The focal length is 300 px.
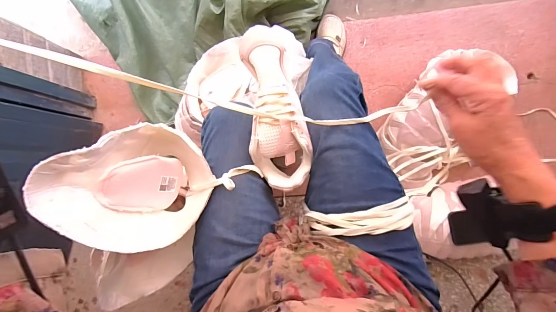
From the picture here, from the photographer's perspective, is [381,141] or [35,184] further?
[381,141]

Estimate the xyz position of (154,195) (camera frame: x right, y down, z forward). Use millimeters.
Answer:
(-181, 58, 439)

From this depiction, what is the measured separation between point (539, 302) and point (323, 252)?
202 millimetres

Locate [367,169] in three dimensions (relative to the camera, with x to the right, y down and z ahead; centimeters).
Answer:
(12.6, 1.8, 42.3)

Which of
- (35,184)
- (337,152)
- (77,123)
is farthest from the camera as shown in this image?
(77,123)

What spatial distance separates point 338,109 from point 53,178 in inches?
14.56

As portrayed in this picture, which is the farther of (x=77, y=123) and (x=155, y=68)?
(x=155, y=68)

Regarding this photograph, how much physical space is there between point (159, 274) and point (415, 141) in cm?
62.4

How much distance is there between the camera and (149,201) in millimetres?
435

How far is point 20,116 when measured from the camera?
65.3cm

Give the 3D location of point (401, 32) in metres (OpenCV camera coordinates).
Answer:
(0.364, -0.364, 0.877)

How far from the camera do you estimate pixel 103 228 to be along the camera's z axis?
1.201 feet

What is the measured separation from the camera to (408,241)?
16.69 inches

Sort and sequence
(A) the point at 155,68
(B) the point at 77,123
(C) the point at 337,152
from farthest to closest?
1. (A) the point at 155,68
2. (B) the point at 77,123
3. (C) the point at 337,152

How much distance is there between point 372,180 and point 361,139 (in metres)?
0.064

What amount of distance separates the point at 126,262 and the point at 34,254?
26.7 centimetres

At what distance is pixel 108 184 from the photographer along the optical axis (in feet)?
1.232

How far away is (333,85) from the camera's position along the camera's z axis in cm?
45.6

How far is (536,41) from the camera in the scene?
84.4cm

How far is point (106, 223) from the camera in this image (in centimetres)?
37.0

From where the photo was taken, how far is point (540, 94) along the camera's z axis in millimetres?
830

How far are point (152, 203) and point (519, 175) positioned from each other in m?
0.440
